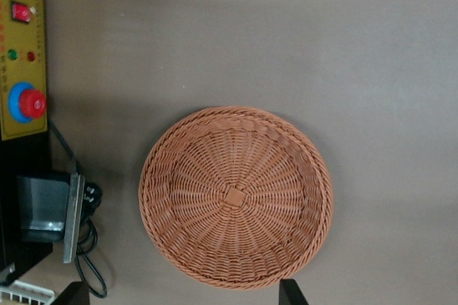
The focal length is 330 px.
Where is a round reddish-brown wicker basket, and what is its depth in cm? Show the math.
Pixel: (236, 194)
Edges: (139, 198), (332, 198)
Size in the image = 332 - 139 = 193 px
Actual size ~ 28.8 cm
Distance from the camera = focal length * actual size / size in the image = 330 * 28.8 / 193 = 49.2 cm
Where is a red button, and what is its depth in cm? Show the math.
Pixel: (33, 106)
Edges: (33, 89), (33, 118)
Size in the image = 118 - 89 = 29 px
Actual size ~ 4.1 cm
Distance from the camera = focal length * actual size / size in the image = 330 * 4.1 / 29 = 46.7 cm
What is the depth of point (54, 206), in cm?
52.8
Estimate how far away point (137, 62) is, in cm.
49.9
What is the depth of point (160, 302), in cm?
61.4
